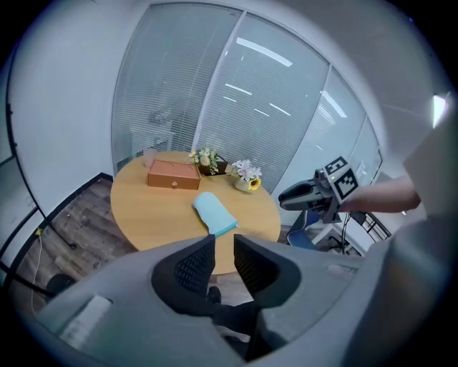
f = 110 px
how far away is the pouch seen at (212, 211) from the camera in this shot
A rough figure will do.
around 0.43 metres
